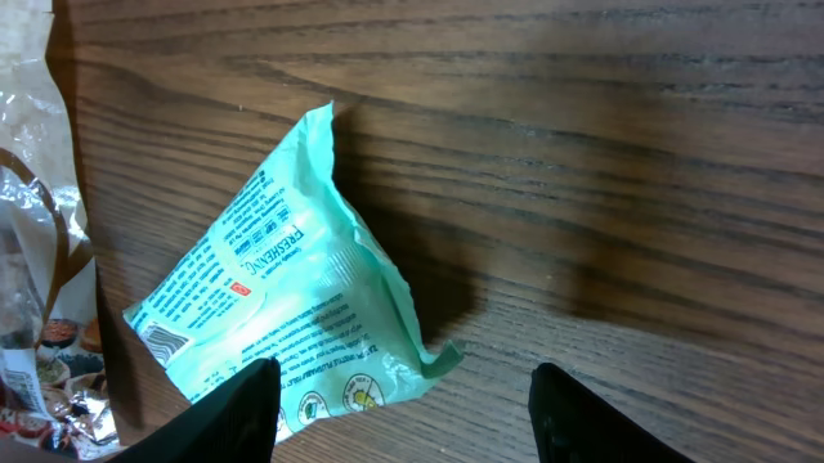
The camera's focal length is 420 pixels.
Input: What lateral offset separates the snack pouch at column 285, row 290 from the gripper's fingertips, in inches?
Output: Left: 1.3 in.
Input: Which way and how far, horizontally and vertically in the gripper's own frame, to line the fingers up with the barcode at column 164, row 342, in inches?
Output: Left: 3.3 in / down: 0.9 in.
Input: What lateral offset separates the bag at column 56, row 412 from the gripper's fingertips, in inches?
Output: Left: 6.4 in.
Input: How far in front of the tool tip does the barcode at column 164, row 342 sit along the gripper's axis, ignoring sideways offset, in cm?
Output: 4.2 cm.
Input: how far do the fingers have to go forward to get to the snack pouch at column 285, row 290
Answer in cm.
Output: 2.6 cm.
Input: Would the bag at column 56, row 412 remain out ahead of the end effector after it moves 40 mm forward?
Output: Yes.
